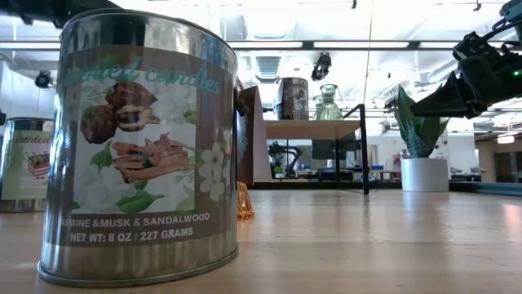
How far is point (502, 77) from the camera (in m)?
0.378
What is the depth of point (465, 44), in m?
0.398
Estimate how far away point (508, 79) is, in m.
0.374
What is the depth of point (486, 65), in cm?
34.1
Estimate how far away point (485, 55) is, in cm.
38.8
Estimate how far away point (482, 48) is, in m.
0.381
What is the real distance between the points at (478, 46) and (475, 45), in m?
0.003
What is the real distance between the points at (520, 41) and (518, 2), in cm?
5.4
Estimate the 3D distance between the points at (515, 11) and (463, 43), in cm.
6.5
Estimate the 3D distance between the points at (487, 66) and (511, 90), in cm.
7.9
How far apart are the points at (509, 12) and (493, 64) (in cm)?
7.5
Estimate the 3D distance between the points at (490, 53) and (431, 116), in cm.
12.1
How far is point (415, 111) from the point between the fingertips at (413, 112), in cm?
3.1
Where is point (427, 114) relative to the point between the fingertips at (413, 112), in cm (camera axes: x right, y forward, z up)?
3.1, 1.0, -0.3
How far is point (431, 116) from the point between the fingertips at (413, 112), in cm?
3.7
